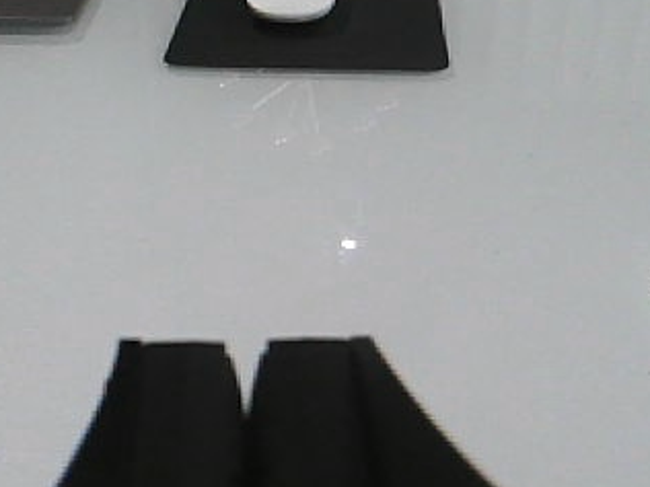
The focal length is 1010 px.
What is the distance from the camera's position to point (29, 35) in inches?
23.57

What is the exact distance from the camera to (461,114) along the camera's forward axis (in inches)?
20.82

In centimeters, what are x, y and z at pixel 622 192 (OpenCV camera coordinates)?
(13.3, -2.4, 47.1)

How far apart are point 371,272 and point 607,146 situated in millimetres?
158

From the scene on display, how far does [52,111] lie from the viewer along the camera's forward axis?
0.522 metres

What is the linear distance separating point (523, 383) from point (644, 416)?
0.039 metres

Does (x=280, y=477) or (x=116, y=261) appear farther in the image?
(x=116, y=261)

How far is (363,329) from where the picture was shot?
0.388 meters

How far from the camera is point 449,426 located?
350 millimetres

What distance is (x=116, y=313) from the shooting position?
0.390m

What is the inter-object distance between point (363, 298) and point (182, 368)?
29.6 cm

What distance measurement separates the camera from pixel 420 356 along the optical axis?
0.377 metres

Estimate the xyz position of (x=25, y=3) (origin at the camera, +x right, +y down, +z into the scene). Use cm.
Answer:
(-19.0, -15.2, 62.0)

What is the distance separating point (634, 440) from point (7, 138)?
1.048 ft

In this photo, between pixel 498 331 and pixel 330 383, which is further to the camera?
pixel 498 331

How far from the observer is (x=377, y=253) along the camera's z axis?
0.426m

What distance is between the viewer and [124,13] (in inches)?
24.88

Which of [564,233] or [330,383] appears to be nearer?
[330,383]

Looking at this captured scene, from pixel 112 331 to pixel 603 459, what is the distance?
0.176 metres

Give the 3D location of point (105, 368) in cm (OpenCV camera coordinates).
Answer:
(-7.9, 4.5, 36.6)

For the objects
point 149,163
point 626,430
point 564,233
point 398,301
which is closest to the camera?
point 626,430

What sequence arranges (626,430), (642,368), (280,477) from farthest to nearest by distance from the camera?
(642,368), (626,430), (280,477)

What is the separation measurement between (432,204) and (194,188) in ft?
0.355
